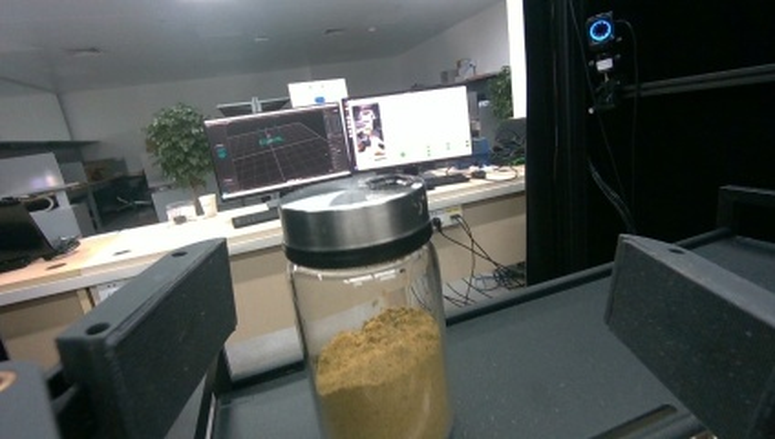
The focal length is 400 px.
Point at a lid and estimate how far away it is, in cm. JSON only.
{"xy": [357, 218], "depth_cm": 13.0}
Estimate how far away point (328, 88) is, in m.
3.924
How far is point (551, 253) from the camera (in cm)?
142.7
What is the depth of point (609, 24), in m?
1.093
